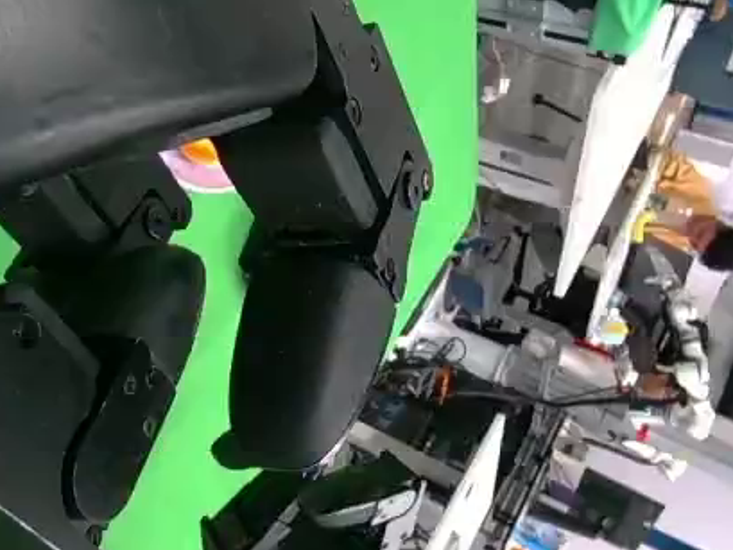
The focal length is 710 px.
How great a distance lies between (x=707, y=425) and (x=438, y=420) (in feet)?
3.12

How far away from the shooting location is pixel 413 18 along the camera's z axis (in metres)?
0.59

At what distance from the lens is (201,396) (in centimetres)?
49.4

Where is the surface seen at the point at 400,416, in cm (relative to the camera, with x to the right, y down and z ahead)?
(12.3, 52.7, 262.9)

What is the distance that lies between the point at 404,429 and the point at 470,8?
2084 mm

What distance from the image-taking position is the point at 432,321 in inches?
111.17

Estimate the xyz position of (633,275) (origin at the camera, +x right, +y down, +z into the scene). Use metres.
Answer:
(1.015, 0.001, 2.743)

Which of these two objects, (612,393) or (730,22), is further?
(612,393)

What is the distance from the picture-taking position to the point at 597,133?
4.032 ft

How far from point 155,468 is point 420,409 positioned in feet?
7.27

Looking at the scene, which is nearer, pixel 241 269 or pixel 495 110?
pixel 241 269

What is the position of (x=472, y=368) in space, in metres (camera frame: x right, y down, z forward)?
(0.401, 0.359, 2.730)

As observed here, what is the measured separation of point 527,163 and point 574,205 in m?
0.20

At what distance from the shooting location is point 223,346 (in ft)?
1.64

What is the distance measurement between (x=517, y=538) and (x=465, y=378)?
2.817ft

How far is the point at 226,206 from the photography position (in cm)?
44.7

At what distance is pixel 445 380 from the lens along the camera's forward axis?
2.67 m

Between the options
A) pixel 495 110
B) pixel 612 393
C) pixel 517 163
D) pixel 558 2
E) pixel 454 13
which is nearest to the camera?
pixel 454 13

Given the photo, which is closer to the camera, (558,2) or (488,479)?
(558,2)

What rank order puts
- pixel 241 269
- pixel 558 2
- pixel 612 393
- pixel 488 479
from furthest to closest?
pixel 612 393 → pixel 488 479 → pixel 558 2 → pixel 241 269

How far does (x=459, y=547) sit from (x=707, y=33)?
1388mm

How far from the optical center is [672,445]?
2.84m

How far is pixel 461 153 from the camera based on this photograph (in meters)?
0.82
